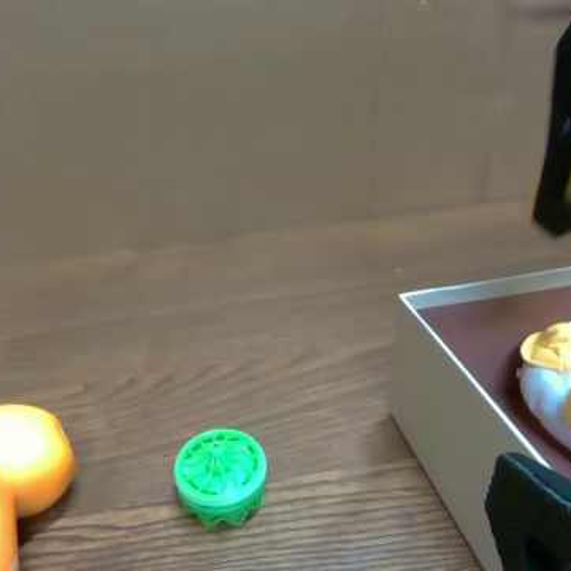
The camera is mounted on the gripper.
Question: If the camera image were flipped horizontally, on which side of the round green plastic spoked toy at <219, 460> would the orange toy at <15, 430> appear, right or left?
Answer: right

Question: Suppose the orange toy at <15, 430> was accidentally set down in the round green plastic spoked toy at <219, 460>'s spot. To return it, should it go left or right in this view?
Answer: left

